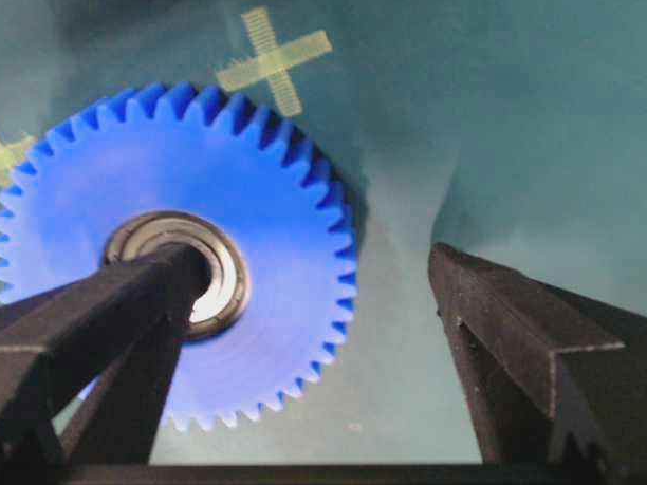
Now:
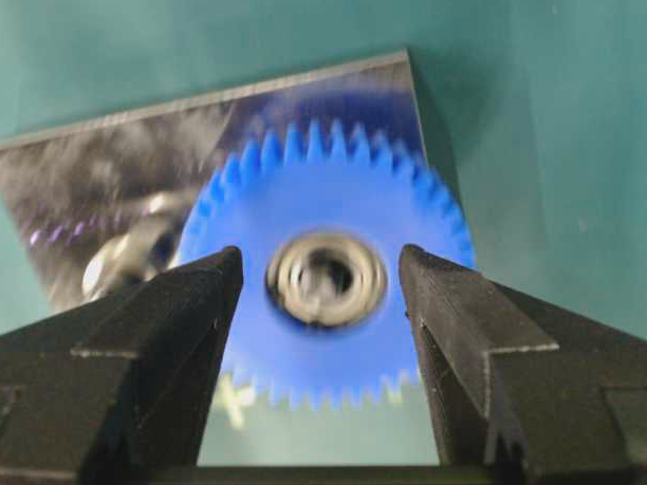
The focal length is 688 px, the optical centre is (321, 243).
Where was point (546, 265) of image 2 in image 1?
out of view
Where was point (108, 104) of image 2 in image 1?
out of view
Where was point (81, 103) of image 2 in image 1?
out of view
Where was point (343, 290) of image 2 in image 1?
moved
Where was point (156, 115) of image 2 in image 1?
out of view
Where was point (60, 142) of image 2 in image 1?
out of view
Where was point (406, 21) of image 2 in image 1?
out of view
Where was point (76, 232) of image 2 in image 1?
out of view
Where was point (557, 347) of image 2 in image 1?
on the gripper
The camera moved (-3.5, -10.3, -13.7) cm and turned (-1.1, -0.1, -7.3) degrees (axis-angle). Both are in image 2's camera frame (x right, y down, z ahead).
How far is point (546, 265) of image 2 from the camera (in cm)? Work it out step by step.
In image 1: out of view, so can't triangulate
Depth by eye ≈ 26.6 cm
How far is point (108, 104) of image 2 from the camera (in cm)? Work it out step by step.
In image 1: out of view, so can't triangulate
Depth by eye ≈ 25.1 cm
